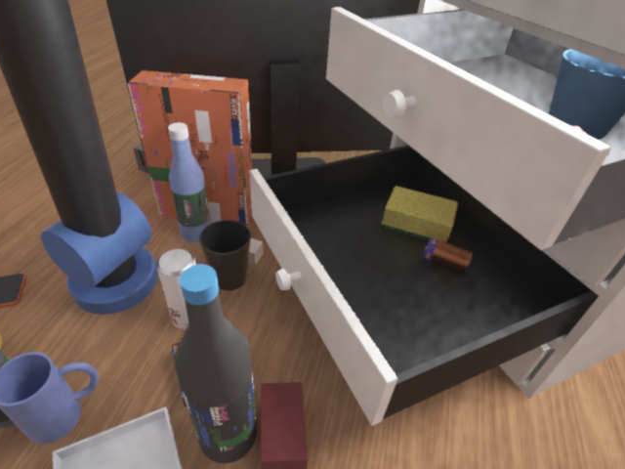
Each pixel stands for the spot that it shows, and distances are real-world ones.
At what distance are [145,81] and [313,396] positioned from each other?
0.560 m

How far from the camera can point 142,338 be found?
63.2cm

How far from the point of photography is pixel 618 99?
436mm

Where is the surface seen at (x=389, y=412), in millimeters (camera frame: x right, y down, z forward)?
(81, 188, 439)

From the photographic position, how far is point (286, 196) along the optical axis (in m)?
0.674

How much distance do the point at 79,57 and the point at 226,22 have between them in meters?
0.346

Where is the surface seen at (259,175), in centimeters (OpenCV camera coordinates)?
(-7.9, -8.8, 61.1)

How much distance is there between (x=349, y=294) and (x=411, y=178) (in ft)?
1.043

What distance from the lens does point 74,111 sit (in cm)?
46.3

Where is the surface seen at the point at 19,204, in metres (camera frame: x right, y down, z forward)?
(-0.627, -0.063, 0.854)

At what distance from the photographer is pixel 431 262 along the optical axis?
0.622 m

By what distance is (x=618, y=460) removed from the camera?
0.546 meters

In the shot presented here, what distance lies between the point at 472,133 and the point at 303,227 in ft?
1.124

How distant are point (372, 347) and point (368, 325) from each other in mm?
128

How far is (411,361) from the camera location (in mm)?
495

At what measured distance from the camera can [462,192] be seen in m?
0.686

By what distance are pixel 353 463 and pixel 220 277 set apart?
0.340m

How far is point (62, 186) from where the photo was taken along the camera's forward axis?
516mm

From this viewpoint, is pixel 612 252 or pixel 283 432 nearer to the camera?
pixel 612 252
